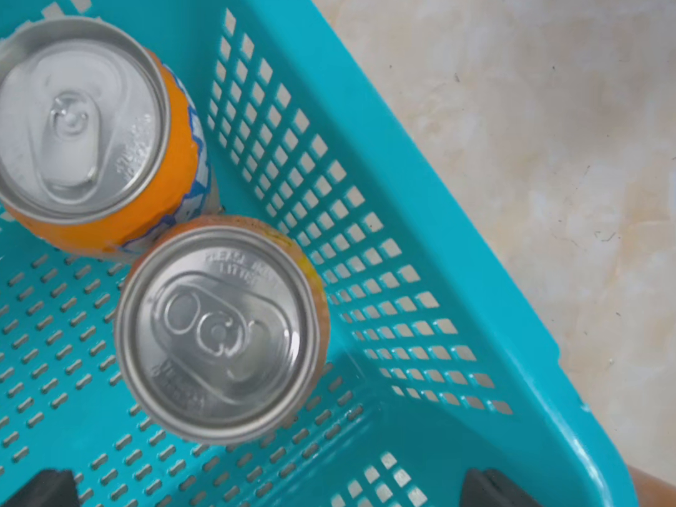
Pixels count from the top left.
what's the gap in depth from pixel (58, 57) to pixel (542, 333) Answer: Approx. 4.2cm.
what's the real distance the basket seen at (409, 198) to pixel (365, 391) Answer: Approx. 12.7cm.
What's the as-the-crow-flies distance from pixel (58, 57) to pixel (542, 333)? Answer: Approx. 15.4cm.
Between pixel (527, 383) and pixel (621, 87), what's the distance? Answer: Approx. 21.5cm.
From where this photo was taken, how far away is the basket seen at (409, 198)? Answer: Approx. 13.0cm.
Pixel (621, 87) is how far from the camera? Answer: Approx. 27.6cm.
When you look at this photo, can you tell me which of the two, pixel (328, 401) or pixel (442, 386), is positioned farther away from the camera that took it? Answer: Pixel (328, 401).
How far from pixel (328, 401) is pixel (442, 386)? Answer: Approx. 6.9cm.
